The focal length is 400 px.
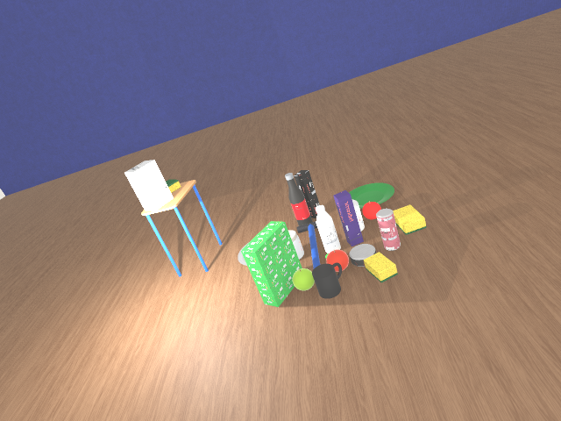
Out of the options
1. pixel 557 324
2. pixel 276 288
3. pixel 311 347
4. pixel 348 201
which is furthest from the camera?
pixel 348 201

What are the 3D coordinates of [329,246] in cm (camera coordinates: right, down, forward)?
(16.8, 12.3, 137.4)

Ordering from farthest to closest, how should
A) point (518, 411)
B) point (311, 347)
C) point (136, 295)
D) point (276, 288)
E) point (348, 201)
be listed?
1. point (136, 295)
2. point (348, 201)
3. point (276, 288)
4. point (311, 347)
5. point (518, 411)

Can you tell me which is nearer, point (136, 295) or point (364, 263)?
point (364, 263)

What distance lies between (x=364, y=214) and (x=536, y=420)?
0.861 m

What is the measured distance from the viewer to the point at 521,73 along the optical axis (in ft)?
7.880

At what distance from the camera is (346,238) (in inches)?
55.33

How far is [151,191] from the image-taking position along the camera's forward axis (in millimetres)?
1415

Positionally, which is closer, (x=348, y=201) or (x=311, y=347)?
(x=311, y=347)

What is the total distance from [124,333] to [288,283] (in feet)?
1.987

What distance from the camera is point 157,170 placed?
56.41 inches

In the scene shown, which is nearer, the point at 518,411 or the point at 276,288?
the point at 518,411

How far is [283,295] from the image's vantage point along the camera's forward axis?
124.6 cm

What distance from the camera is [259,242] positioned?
3.874 feet

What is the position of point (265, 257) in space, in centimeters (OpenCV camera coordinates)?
(-4.5, 13.8, 117.3)

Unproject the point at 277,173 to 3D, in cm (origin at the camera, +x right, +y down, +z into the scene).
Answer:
(-1.7, -21.2, 226.6)

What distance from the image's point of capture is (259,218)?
1823mm

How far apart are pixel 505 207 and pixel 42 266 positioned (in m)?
2.258

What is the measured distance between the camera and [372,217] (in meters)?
1.467

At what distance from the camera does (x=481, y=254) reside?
3.733ft

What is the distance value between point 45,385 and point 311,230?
3.369 ft

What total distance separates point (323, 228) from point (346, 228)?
0.258 ft

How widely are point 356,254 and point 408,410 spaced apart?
536mm
